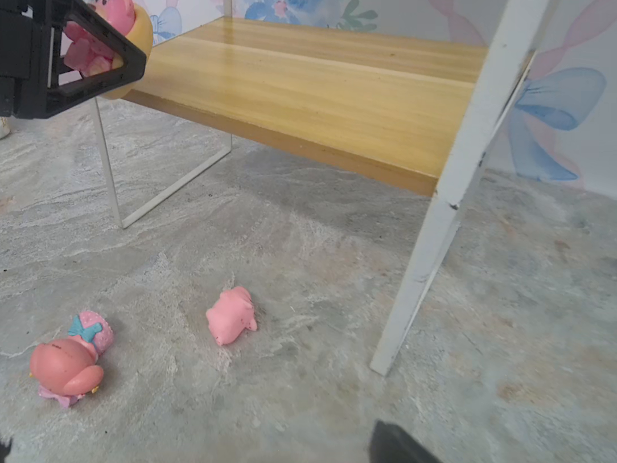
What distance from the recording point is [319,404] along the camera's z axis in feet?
0.942

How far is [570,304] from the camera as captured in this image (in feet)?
1.288

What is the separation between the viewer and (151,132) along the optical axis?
556 millimetres

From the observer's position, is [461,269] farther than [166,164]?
No

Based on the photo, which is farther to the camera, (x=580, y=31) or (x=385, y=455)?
(x=580, y=31)

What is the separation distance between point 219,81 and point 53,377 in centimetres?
24.0

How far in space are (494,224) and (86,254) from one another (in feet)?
1.387

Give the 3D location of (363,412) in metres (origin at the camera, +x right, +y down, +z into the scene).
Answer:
(0.034, 0.117, 0.289)

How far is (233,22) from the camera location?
16.36 inches

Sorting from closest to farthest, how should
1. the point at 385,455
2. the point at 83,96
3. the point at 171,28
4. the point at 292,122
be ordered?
the point at 385,455, the point at 83,96, the point at 292,122, the point at 171,28

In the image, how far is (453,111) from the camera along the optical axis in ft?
0.875

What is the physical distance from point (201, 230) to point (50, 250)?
6.52 inches

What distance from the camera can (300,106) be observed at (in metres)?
0.265

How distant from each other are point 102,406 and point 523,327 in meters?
0.334

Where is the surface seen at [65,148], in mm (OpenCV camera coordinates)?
(-365, -119, 505)

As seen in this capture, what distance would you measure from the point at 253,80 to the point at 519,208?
0.330m

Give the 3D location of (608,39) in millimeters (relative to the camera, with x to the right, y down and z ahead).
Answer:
(277, -175, 476)

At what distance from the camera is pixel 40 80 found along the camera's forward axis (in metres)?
0.164

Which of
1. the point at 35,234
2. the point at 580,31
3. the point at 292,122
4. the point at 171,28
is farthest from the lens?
the point at 171,28

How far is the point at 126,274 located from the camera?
34.4 cm

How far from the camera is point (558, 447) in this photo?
11.74 inches

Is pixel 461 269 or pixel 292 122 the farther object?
pixel 461 269

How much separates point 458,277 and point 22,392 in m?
0.383
